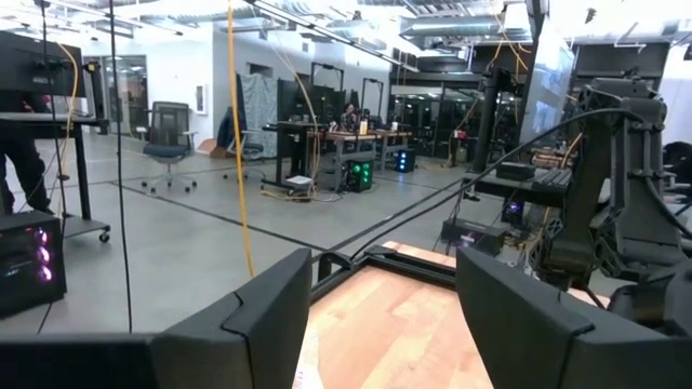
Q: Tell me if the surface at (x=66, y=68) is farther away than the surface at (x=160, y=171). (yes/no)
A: no
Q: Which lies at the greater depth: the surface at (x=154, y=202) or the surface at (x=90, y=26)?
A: the surface at (x=90, y=26)
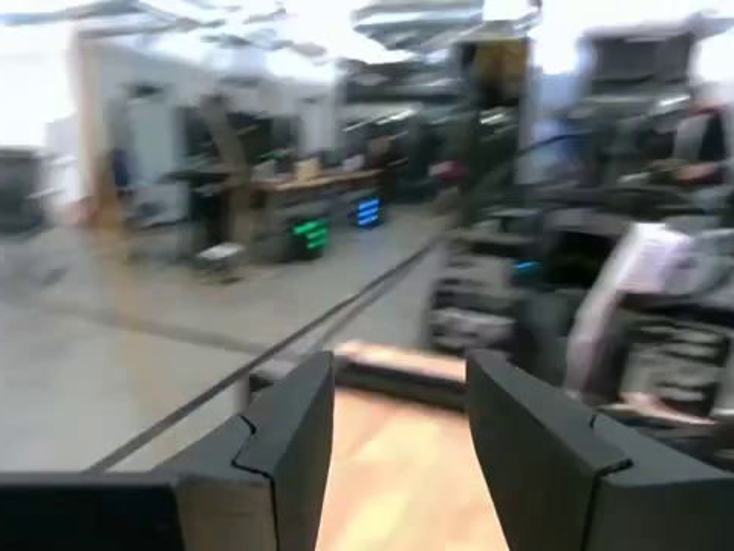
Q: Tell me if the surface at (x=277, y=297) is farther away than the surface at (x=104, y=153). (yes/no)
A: no
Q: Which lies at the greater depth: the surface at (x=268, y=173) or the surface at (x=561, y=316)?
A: the surface at (x=268, y=173)
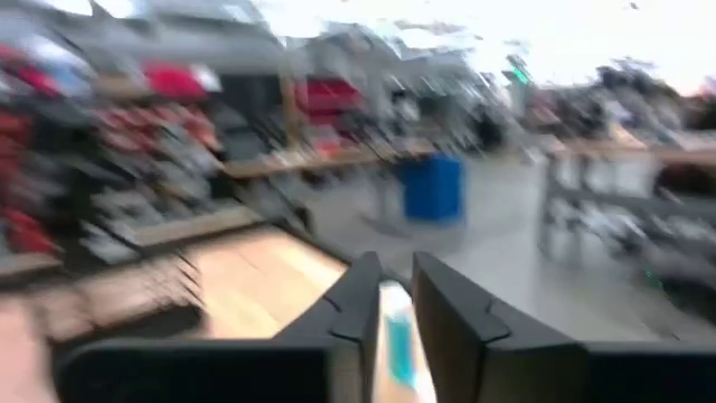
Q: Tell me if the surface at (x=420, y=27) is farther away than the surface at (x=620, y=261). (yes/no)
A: yes
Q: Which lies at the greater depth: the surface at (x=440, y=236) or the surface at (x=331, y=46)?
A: the surface at (x=331, y=46)
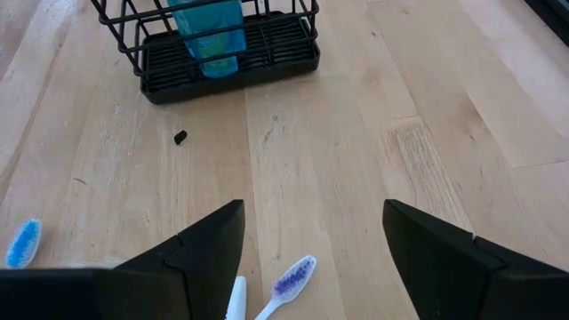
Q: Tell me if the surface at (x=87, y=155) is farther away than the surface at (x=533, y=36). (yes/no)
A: no
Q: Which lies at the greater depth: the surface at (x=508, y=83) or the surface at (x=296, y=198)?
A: the surface at (x=508, y=83)
